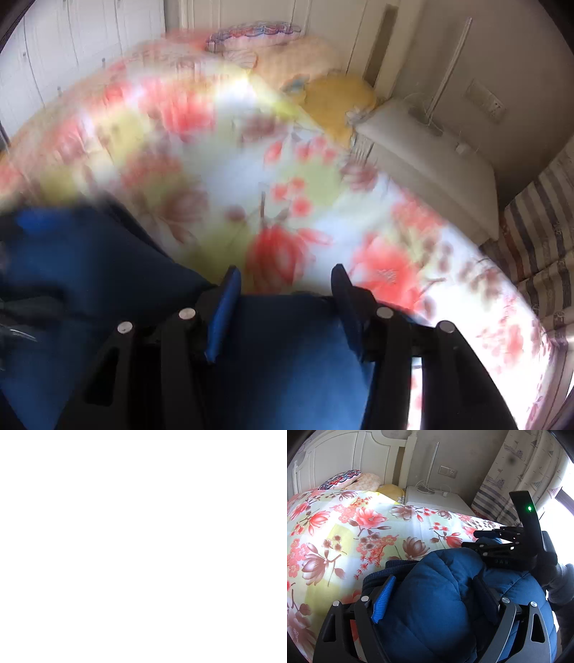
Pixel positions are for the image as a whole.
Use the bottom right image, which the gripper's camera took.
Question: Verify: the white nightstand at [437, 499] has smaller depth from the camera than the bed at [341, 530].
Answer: nope

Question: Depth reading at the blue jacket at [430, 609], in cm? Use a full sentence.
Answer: In this image, the depth of the blue jacket at [430, 609] is roughly 7.9 cm.

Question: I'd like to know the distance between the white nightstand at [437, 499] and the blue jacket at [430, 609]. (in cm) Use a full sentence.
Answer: The 3D distance between the white nightstand at [437, 499] and the blue jacket at [430, 609] comes to 79.8 cm.

